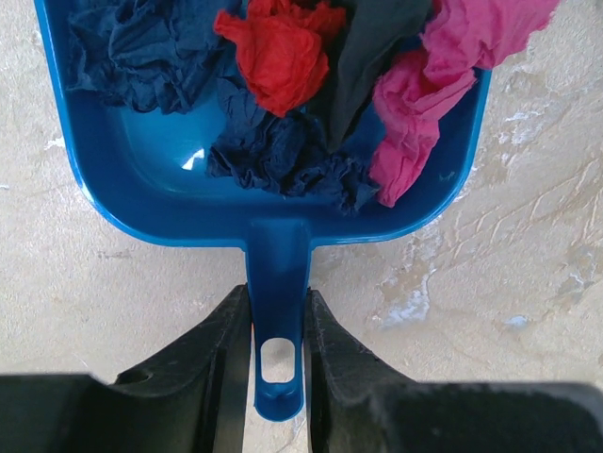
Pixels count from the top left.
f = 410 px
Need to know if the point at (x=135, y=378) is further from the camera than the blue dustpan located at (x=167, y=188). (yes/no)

no

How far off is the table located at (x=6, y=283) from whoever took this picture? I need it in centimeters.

Seen from the camera, the table located at (x=6, y=283) lies at a depth of 15.4cm.

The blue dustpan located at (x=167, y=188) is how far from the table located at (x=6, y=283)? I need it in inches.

The table located at (x=6, y=283) and the blue dustpan located at (x=167, y=188) sit about 3.1in from each other.

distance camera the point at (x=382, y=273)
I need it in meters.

The point at (x=382, y=273) is at a depth of 0.158m.

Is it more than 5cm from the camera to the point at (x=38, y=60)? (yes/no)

yes

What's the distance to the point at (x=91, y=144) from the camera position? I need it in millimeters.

Measured from the camera, the point at (x=91, y=144) is 116mm away.

